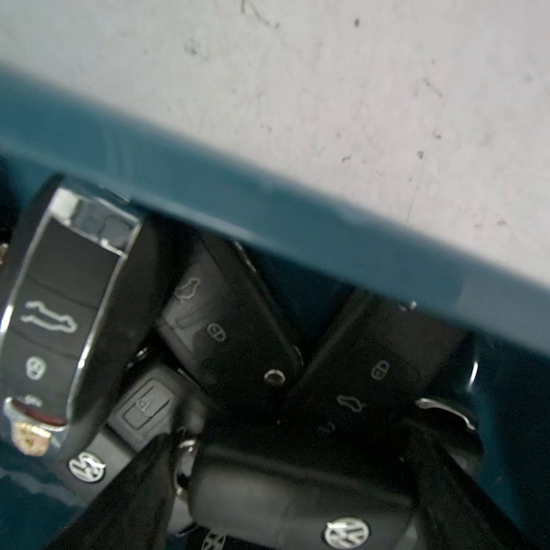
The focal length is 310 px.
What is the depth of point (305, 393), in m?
0.086
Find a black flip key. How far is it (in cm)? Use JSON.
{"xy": [385, 346], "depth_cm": 8.1}
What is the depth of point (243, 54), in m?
0.079
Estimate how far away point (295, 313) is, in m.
0.094
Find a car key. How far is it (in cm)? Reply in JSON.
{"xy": [76, 294], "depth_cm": 6.2}
